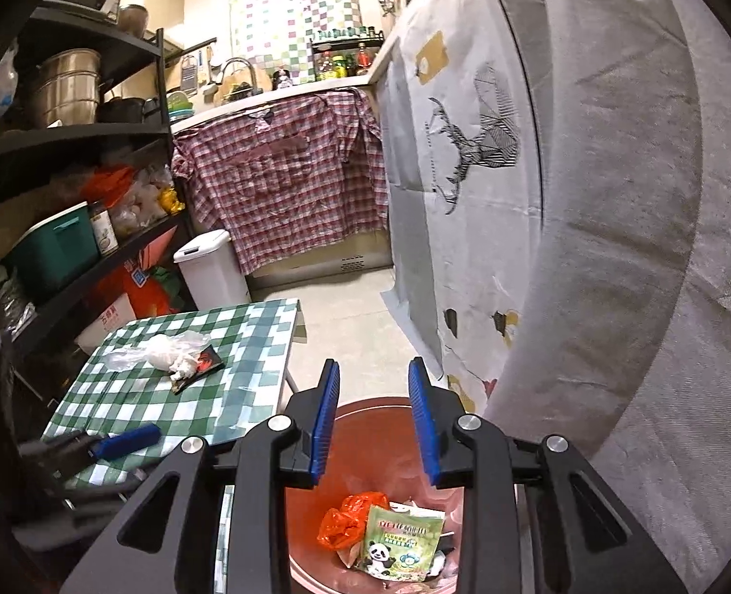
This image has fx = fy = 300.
Q: Depth estimate for the spot at pixel (486, 278), please. Measure in mm. Roughly is fine. Just the number.
A: 381
Q: Given 800 mm, is the spot at pixel (464, 262) nearer the camera than that?
A: Yes
Q: Range to the spot at pixel (368, 340) (mm)? Roughly is fine. Just the number.
A: 916
Q: So how far is the spot at pixel (464, 262) from the spot at pixel (375, 269) (mm)? Roughly is fine. Just the number.
A: 914
Q: What's the z-distance of the spot at pixel (375, 269) from the camera (mm)? Roughly is fine. Just the number.
A: 1337
Q: Is the spot at pixel (437, 201) more distant from the camera than 200 mm?
A: Yes
Q: Depth to the spot at pixel (528, 183), please. Measure in mm. Roughly is fine. Just the number.
A: 246
Q: Give the depth of the spot at pixel (477, 301) relative to the camera. Measure in mm. Roughly is fine. Just the number.
A: 424
